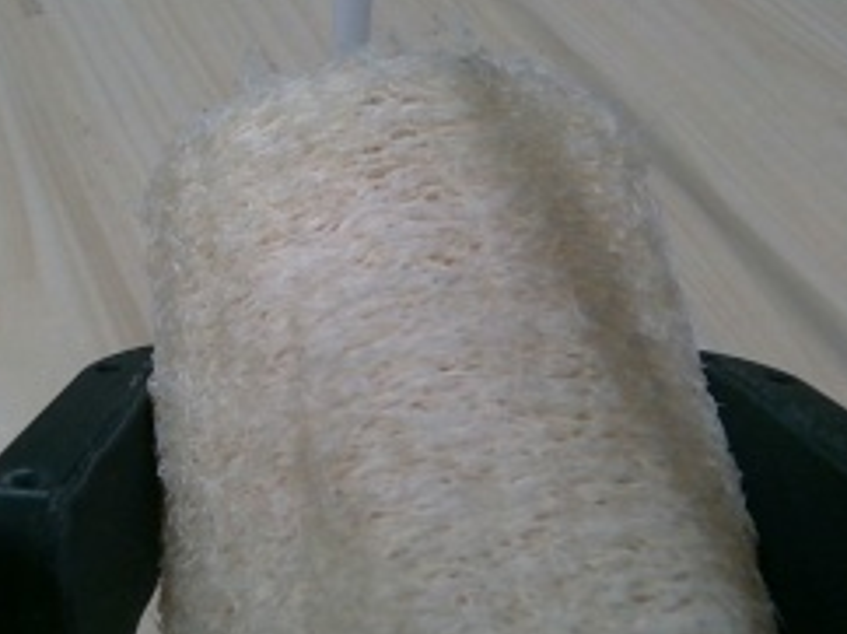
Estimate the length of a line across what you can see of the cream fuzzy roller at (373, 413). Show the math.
Actual span ≈ 5.7 cm
Edge pixels: (158, 420), (707, 404)
Apparent span = √((707 − 158)² + (420 − 404)²) = 549 px
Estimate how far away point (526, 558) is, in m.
0.06
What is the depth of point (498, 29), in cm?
24.8
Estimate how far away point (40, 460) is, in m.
0.07
